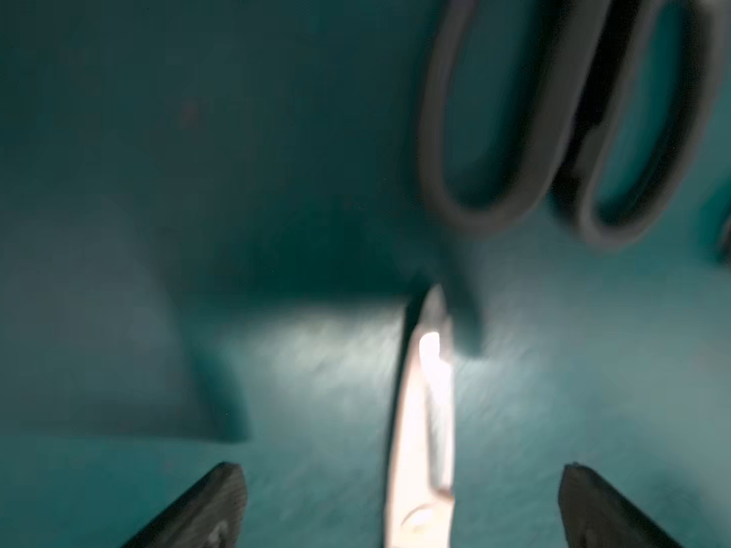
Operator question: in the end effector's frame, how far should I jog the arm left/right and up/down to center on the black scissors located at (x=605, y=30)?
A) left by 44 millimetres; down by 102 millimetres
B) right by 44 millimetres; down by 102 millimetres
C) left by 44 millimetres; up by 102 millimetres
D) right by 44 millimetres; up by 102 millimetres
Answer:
D) right by 44 millimetres; up by 102 millimetres
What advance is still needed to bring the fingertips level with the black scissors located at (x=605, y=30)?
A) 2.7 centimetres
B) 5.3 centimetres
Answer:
A) 2.7 centimetres
